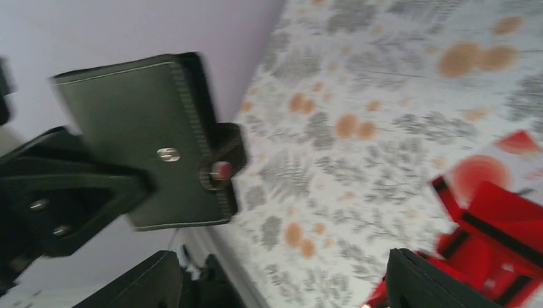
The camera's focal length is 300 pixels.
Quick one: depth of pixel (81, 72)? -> Depth: 15 cm.
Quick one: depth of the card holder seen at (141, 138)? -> Depth: 16 cm.
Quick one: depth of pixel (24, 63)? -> Depth: 56 cm.
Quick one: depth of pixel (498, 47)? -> Depth: 33 cm.
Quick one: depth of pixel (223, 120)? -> Depth: 78 cm.
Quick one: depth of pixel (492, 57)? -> Depth: 33 cm.
